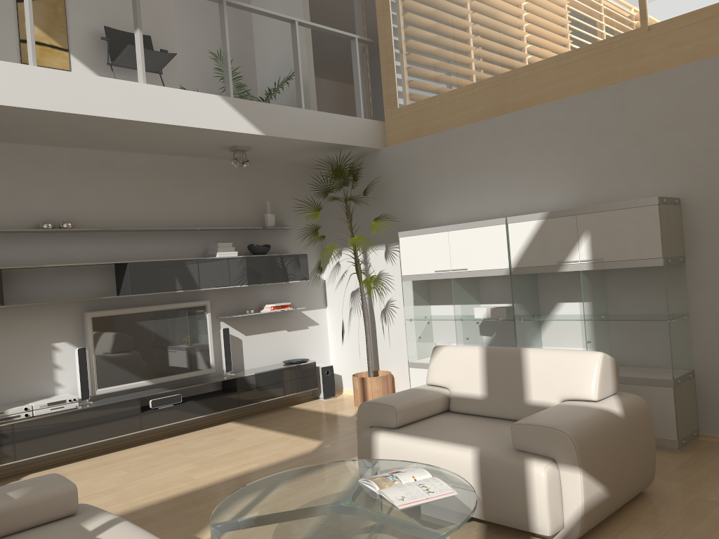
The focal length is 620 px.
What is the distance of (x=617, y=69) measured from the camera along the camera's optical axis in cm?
490

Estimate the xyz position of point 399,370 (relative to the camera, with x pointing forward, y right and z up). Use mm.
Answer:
(6629, 430, -1080)

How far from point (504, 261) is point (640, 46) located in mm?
1936

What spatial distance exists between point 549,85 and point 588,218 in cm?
139

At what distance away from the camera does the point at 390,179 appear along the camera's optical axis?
6575 mm

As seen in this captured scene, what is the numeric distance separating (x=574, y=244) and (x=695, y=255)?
825mm

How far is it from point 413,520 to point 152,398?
13.1 ft

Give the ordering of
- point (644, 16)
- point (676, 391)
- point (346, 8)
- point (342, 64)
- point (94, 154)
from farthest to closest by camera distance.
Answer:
point (342, 64), point (346, 8), point (94, 154), point (644, 16), point (676, 391)

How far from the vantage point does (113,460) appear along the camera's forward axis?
17.0ft

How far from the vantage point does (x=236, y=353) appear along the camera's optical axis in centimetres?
655

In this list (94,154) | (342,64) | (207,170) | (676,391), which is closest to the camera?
(676,391)

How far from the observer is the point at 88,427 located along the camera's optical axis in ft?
17.0

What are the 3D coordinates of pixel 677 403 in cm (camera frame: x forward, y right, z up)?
(427, 218, -92)

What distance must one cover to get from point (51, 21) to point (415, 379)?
4584 millimetres

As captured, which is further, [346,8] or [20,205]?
[346,8]

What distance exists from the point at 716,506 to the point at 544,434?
3.70 feet

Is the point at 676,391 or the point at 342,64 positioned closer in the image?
the point at 676,391

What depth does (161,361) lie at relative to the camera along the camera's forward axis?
19.3 feet

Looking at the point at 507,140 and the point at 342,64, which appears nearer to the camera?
the point at 507,140

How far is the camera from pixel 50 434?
16.3 ft

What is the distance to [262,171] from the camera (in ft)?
22.7

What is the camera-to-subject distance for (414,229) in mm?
6372

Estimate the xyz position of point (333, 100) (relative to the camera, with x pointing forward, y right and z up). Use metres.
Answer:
(12.89, -0.54, 3.51)
